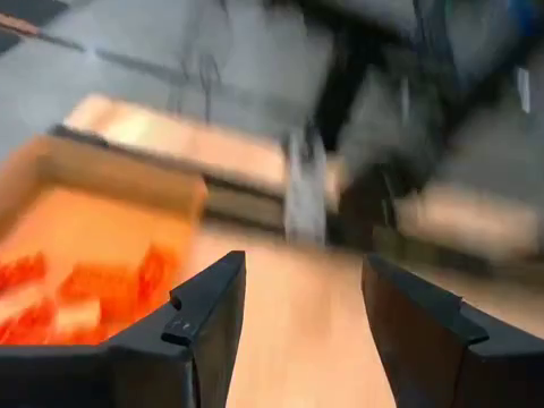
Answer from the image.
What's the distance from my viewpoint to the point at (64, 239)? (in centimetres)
35.7 centimetres.
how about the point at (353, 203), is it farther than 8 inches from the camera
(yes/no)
yes
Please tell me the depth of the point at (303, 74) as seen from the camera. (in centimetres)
About 262.1 centimetres.
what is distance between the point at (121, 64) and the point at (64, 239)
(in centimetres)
I get 199.2 centimetres.
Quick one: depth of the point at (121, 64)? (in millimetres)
The point at (121, 64) sits about 2058 millimetres away.
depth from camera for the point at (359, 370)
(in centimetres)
Somewhere near 35.3 centimetres.
